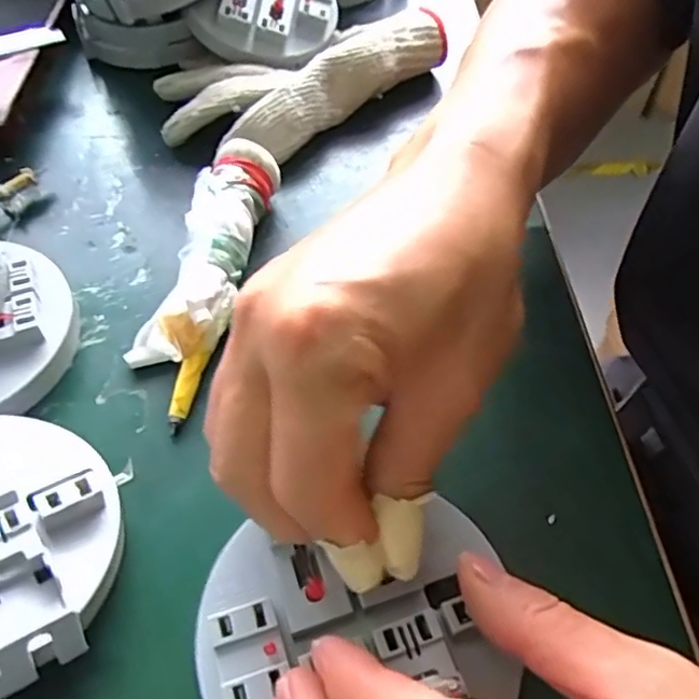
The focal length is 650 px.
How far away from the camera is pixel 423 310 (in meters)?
0.18

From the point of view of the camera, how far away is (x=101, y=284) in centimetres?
32.2

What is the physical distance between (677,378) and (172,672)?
0.23m

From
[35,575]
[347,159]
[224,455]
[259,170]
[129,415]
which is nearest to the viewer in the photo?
[224,455]

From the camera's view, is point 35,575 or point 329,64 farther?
point 329,64

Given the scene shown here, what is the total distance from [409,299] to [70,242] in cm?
22.9

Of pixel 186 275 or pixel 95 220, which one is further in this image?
pixel 95 220

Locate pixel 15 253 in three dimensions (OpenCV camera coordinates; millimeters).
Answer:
(-157, -45, 304)

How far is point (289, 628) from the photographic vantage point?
0.21m

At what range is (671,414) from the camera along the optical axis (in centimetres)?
28.0

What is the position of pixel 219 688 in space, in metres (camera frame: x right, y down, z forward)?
(-0.039, 0.100, 0.199)

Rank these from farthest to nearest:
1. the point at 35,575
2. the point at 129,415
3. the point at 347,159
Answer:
1. the point at 347,159
2. the point at 129,415
3. the point at 35,575

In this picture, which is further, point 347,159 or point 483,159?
point 347,159

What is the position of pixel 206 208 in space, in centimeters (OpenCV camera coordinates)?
(-6.9, -6.8, 31.2)

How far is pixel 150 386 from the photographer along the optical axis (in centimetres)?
28.6

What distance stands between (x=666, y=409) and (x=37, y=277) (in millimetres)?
286

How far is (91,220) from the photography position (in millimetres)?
351

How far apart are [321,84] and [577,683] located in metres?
0.33

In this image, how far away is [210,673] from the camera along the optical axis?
0.663 feet

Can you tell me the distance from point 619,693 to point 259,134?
0.31 metres

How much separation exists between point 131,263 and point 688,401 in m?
0.27

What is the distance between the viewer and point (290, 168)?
37.4cm

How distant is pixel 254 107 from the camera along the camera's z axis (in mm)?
367
